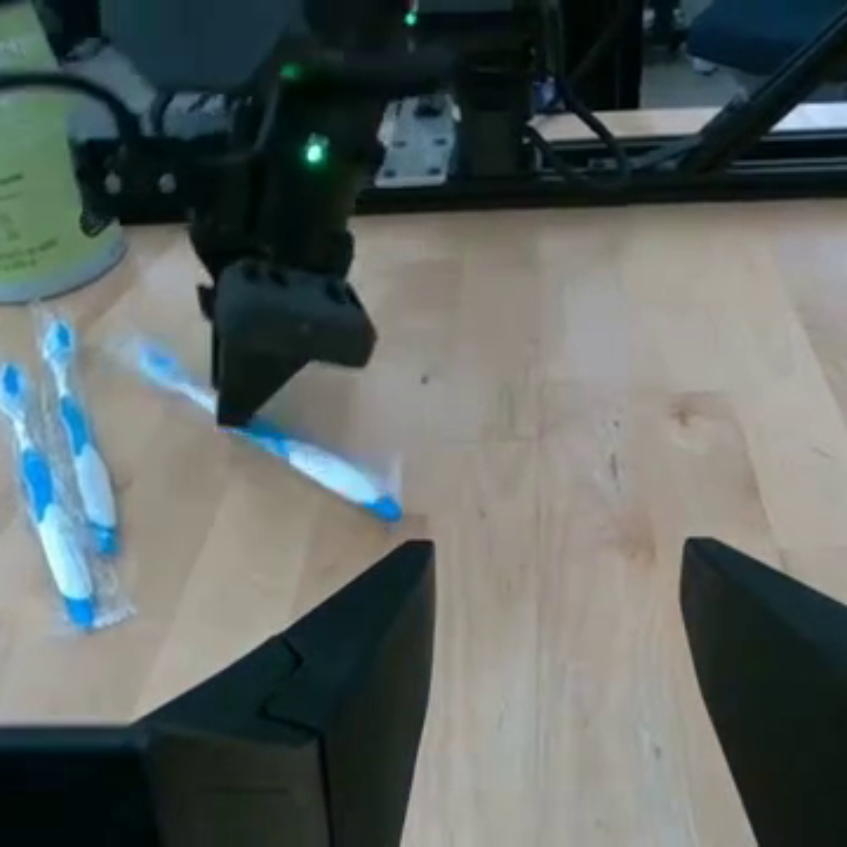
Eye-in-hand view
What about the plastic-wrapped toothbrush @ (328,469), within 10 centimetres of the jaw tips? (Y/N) N.
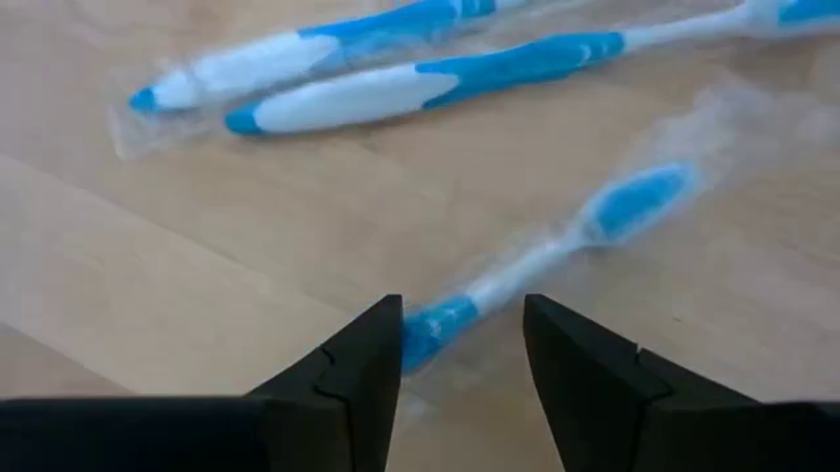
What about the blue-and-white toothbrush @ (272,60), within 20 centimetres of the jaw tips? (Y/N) Y.
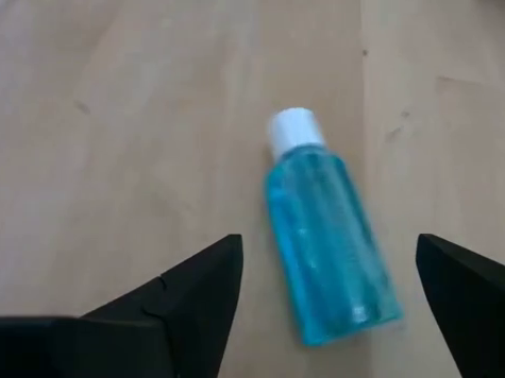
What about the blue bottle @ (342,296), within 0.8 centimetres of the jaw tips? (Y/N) N.
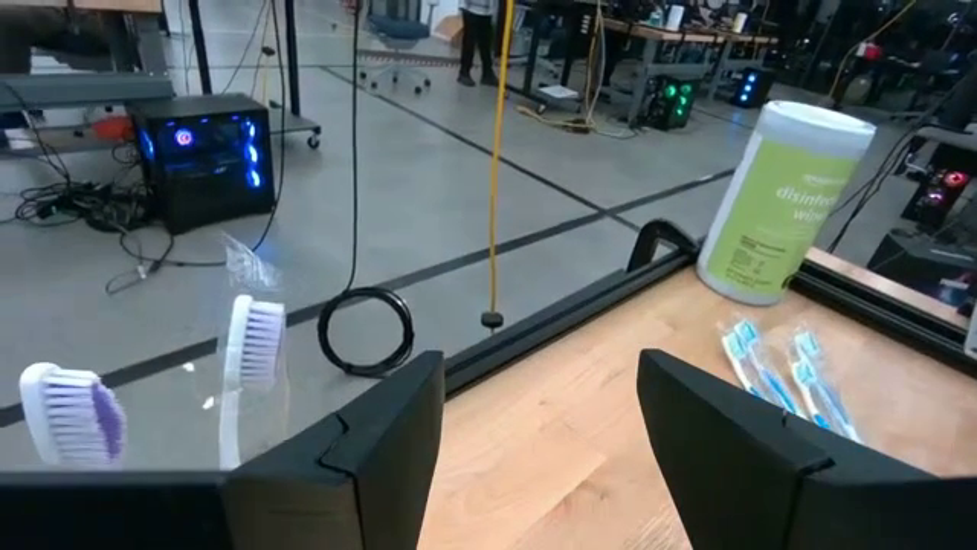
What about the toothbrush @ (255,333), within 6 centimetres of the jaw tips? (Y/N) N.
